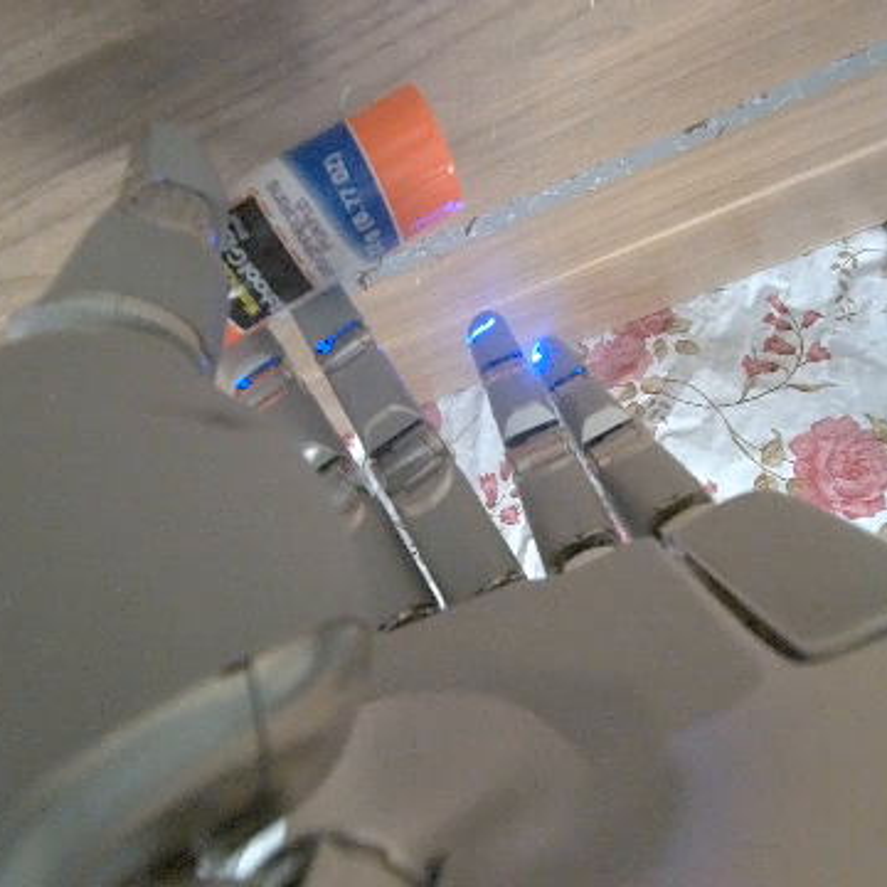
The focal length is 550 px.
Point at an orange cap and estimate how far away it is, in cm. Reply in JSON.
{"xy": [427, 186], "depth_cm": 12.1}
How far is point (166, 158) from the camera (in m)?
0.10
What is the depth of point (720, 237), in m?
0.39
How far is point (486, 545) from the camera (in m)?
0.11
